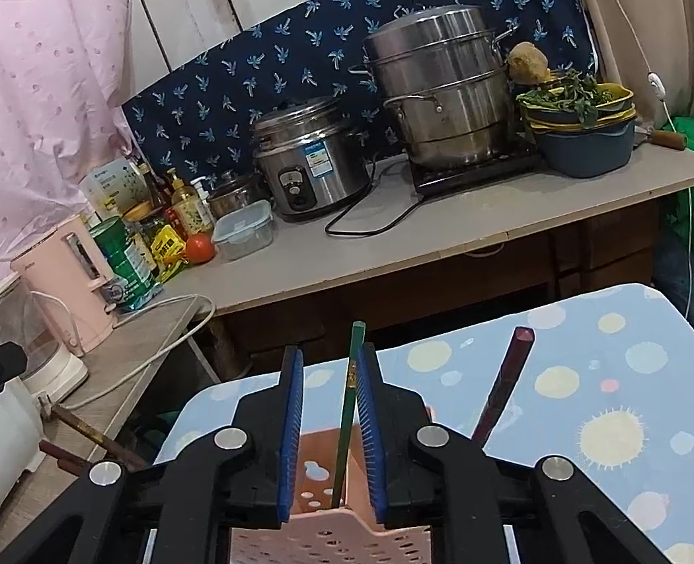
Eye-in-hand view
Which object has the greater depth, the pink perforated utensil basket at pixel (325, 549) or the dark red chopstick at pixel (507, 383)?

The pink perforated utensil basket

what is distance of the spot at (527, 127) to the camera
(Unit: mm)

About 776 mm

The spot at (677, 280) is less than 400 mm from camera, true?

No

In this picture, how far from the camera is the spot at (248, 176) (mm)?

About 1148 mm

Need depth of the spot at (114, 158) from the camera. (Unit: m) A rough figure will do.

About 1.14 m

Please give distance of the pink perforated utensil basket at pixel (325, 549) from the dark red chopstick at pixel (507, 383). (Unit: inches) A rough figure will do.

About 7 in

